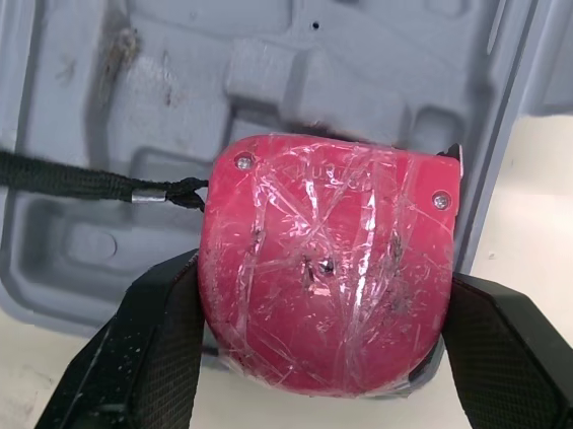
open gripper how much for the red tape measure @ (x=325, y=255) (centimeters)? 5.6 cm, roughly.
